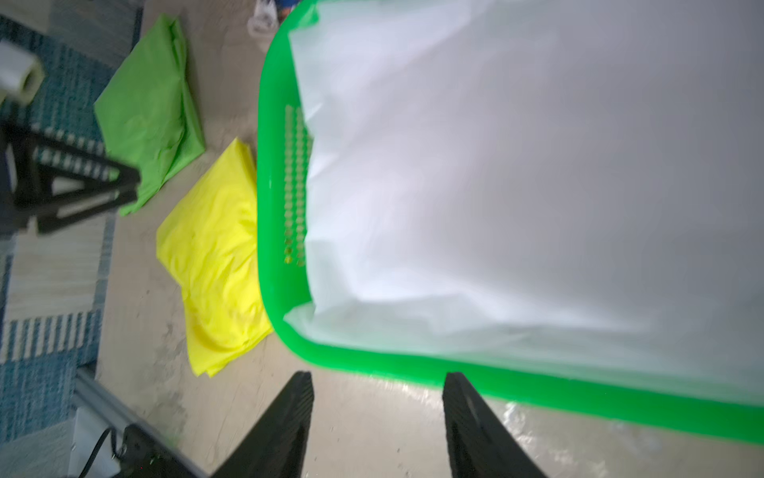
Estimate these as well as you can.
[request] What is the projected distance from the fingertips to the yellow sheet at pixel (x=208, y=231) along the approach direction in inches? Digits only.
[reply] 10.0
[request] How far are the pincers' tips from the bright green basket at pixel (x=285, y=142) in inches? Digits only.
[reply] 8.0
[request] Which way is the yellow sheet at pixel (x=208, y=231), left or right of the gripper jaws?
[reply] left
